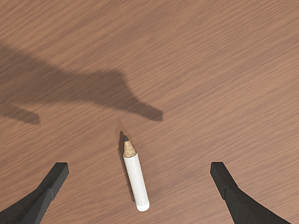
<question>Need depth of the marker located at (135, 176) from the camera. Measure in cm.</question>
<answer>20cm.</answer>
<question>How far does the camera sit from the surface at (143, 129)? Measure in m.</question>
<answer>0.20m.</answer>
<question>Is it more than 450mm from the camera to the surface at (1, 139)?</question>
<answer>No.</answer>
